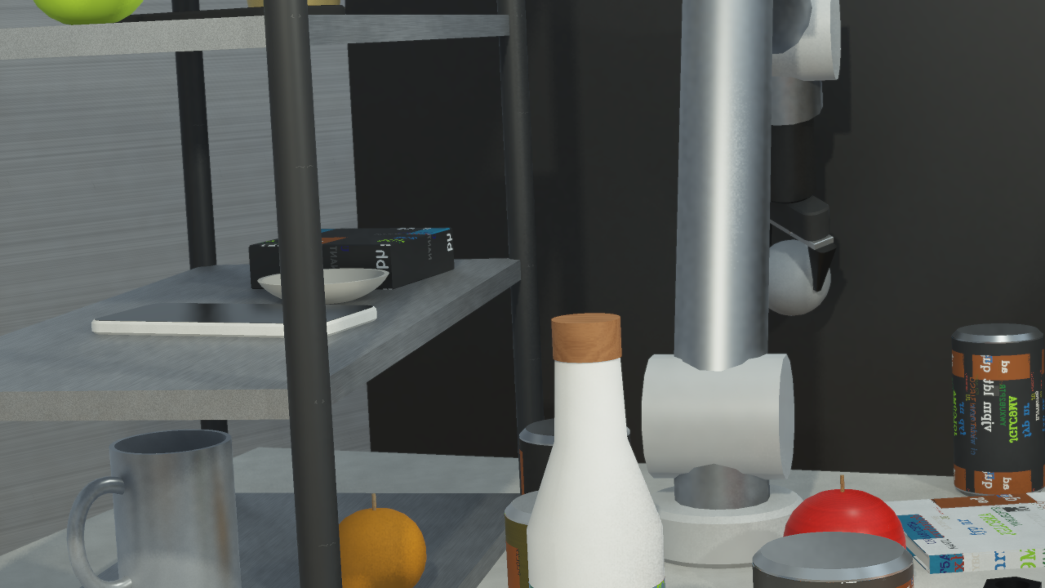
What's the range from the camera to the phone @ (221, 320)?

Approx. 1.12 m

Which is the more faraway one, the bottle @ (592, 473) or the ball @ (793, 279)?

The ball

Is the separation between the spot at (394, 122) and the camera under 5 m?

Yes

